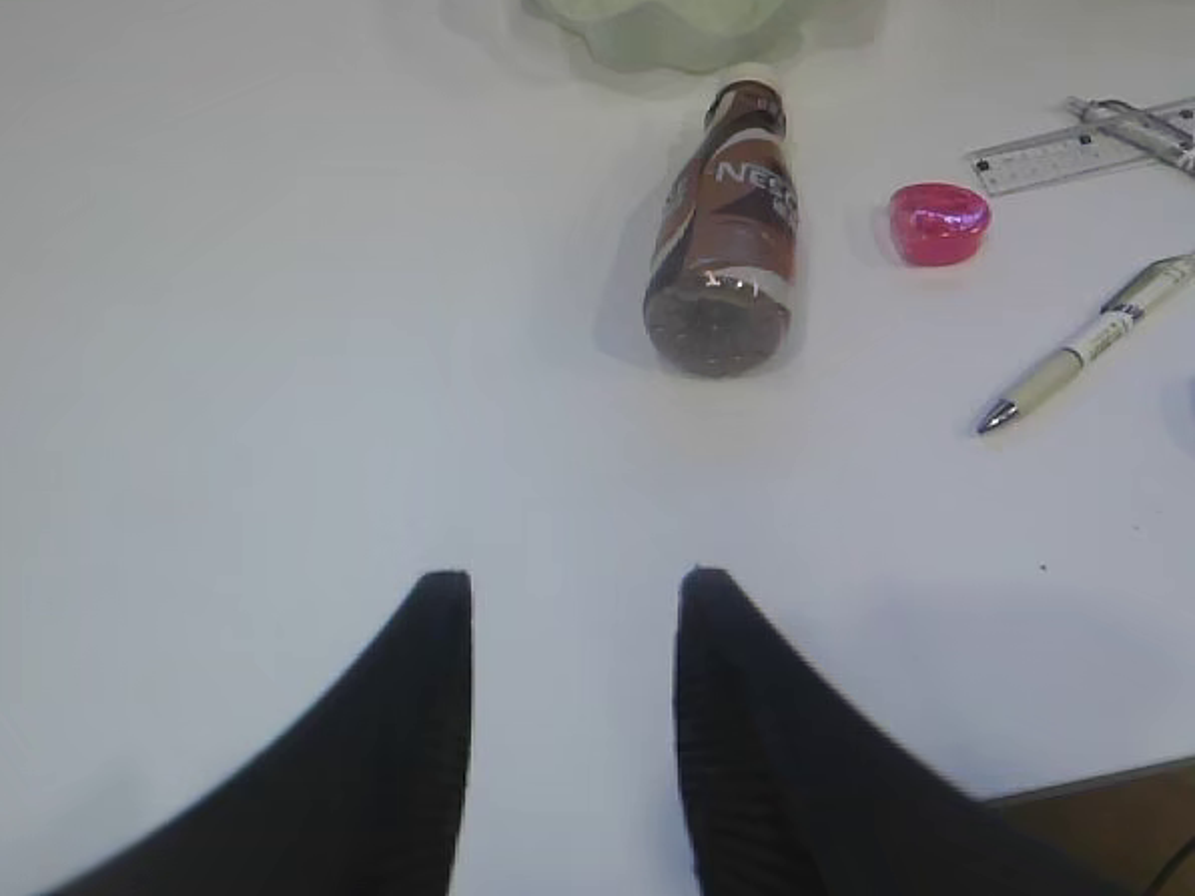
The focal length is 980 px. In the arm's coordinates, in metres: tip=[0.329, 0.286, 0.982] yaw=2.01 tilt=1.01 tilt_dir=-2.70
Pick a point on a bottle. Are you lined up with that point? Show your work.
Bottle: at (724, 237)
Going straight down, the gripper lands: below the image
Gap right in the image ≈ 0.060 m
Gap up in the image ≈ 0.227 m
Image right, in the arm's axes = (cos(yaw), sin(yaw)) = (cos(2.01), sin(2.01)) = (-0.425, 0.905)
Image up, in the arm's axes = (-sin(yaw), cos(yaw)) = (-0.905, -0.425)
Move = gap right * image right + gap up * image up = 0.060 * (-0.425, 0.905) + 0.227 * (-0.905, -0.425) = (-0.231, -0.042) m
Target = tip + move = (0.329, 0.286) + (-0.231, -0.042) = (0.098, 0.244) m
Distance to move = sqrt((-0.231)^2 + (-0.042)^2) = 0.235 m
Lined up (within 0.02 m)? 0.235 >= 0.02, so no
